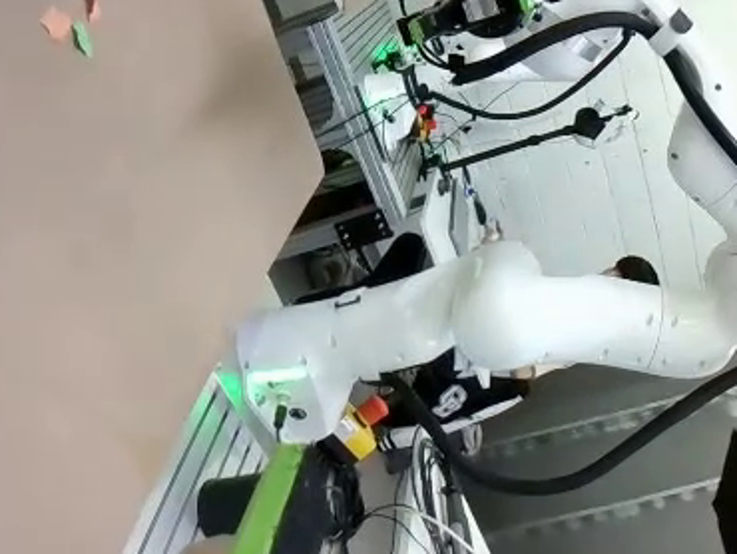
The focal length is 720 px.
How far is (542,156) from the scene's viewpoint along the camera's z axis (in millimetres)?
3527

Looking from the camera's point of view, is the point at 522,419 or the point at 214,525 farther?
the point at 522,419

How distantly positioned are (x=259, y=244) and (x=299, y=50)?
121.6 centimetres

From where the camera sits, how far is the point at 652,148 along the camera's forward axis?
11.133 feet

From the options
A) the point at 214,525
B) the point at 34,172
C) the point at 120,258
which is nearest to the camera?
the point at 34,172

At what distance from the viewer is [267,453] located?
35.72 inches

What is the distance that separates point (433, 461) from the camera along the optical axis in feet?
4.21

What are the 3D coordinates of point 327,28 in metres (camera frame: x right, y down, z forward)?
(-0.115, -0.637, 1.791)

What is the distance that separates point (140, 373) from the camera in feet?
1.68

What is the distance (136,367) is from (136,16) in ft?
1.04

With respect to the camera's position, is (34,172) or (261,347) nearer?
(34,172)

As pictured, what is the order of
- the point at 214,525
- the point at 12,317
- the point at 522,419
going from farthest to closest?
the point at 522,419 > the point at 214,525 > the point at 12,317

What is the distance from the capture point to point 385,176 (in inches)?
77.68

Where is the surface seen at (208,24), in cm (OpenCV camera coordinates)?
(-18.0, -27.2, 74.7)

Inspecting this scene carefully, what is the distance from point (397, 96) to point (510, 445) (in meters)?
2.41

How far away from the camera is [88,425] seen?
44.3cm

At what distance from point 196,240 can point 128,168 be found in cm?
10.5

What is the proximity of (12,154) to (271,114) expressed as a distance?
47.3 centimetres

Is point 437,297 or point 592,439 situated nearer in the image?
point 437,297

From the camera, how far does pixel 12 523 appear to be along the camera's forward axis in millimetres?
355

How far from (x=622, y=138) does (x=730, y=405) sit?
1491 mm

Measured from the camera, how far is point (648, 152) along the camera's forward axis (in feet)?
11.19

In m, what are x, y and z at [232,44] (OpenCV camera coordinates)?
(-0.163, -0.267, 0.802)
